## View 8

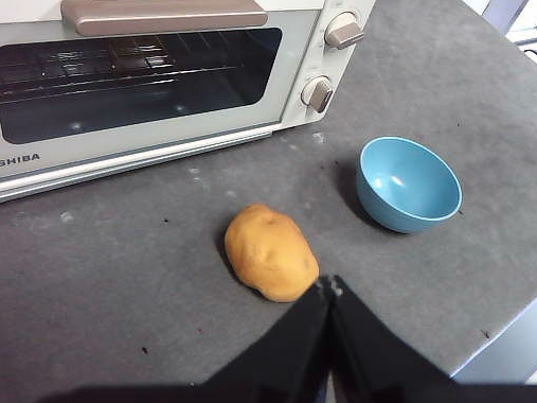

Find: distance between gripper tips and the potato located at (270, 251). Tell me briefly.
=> Close to 11.2 inches.
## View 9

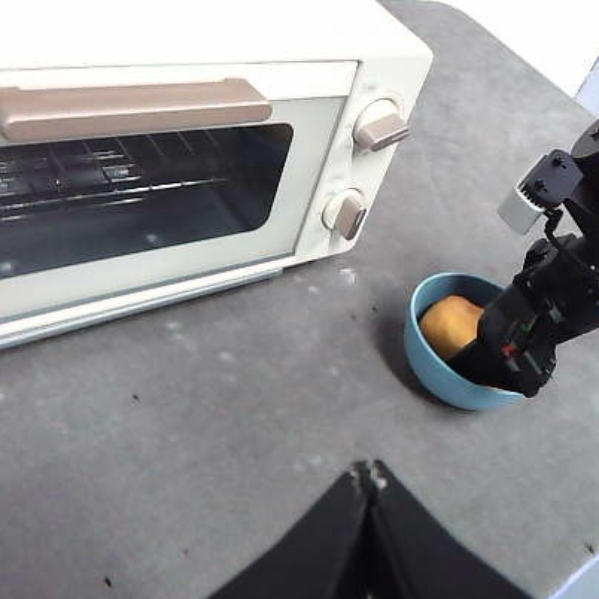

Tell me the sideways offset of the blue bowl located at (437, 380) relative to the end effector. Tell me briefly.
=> Best guess: 2.0 inches right.
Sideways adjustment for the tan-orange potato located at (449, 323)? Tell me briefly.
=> 2.4 inches right to line up with the tan-orange potato located at (449, 323).
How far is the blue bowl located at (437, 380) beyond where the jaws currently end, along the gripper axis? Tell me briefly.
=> Looks like 13.9 inches.
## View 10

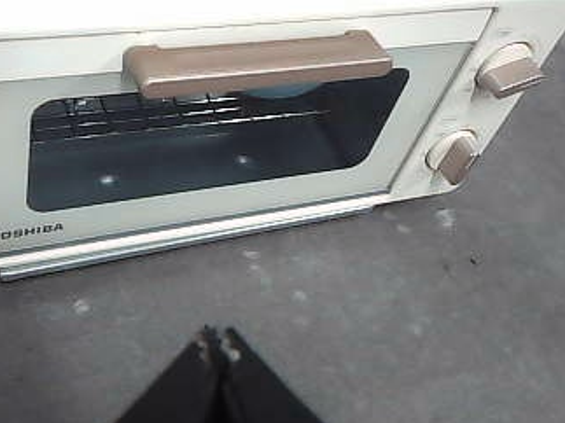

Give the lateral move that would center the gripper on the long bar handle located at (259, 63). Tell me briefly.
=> 0.8 inches right, approximately.
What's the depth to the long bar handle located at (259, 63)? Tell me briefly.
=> About 15.0 inches from the camera.
